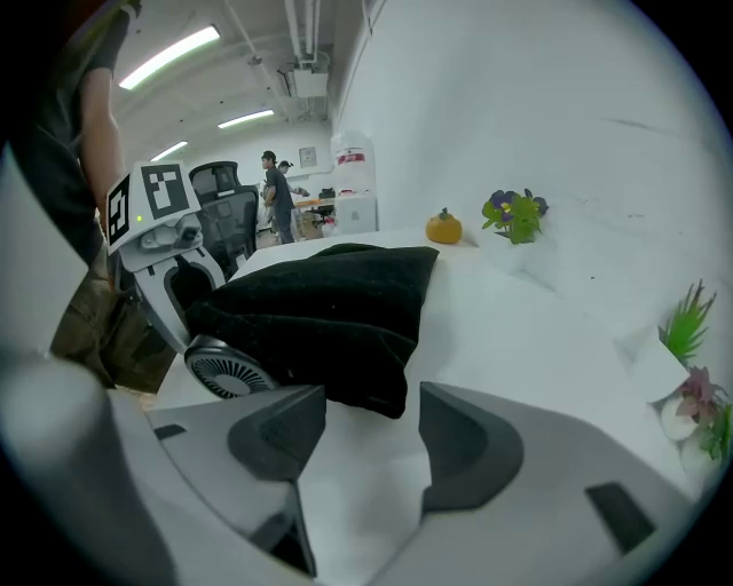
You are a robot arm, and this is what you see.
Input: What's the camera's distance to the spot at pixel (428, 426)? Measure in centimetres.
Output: 7.6cm
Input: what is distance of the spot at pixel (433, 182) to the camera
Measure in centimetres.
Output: 52.2cm
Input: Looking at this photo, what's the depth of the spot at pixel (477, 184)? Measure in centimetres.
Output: 35.1cm
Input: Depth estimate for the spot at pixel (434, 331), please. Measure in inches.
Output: 7.2in
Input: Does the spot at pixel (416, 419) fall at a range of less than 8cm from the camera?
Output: No
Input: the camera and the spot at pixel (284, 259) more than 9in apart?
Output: Yes
